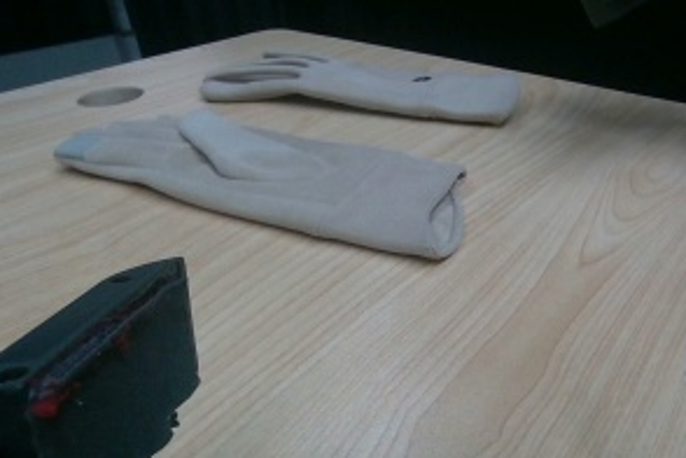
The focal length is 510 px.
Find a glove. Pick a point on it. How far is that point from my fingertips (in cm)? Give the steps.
Where the fingertips would meet: at (437, 295), depth ≈ 11.4 cm
Glove: at (458, 96), depth ≈ 36.4 cm
Ahead = object depth − fingertip depth = 36.4 − 11.4 = 25.0 cm
Right of the fingertips ≈ 3.6 cm
Down from the fingertips ≈ -12.6 cm
Total distance = √(ahead² + right² + down²) = √(25.0² + 3.6² + (-12.6)²) = 28.2 cm
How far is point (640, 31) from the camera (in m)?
0.42
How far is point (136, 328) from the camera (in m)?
0.07
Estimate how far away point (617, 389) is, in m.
0.16
